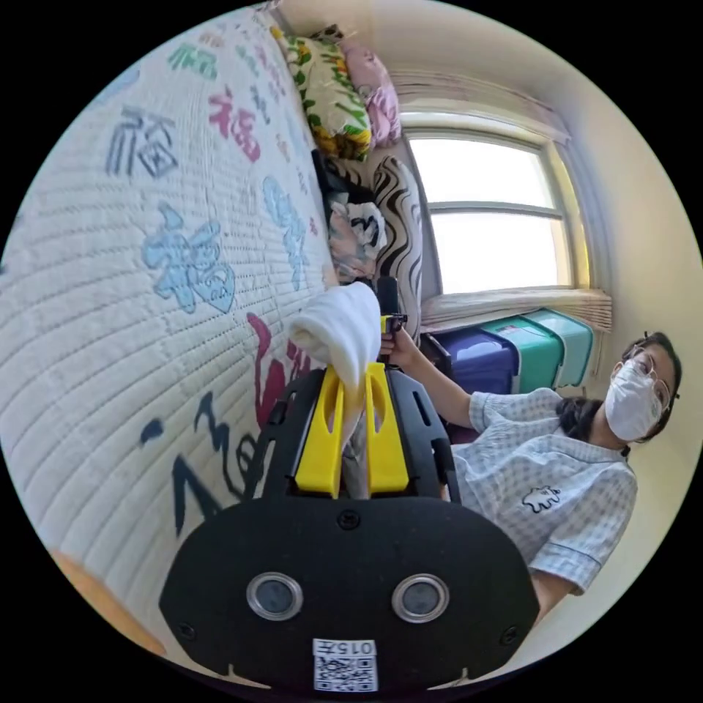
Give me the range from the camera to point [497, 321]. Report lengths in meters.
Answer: 1.086 meters from the camera.
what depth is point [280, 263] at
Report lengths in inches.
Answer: Somewhere near 9.5 inches.
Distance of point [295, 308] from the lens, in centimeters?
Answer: Its depth is about 27.4 centimeters.
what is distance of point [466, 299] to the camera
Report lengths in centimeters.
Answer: About 116.0 centimeters.
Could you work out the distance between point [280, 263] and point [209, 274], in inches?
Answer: The distance is about 5.2 inches.
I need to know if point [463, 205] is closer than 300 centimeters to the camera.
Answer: Yes
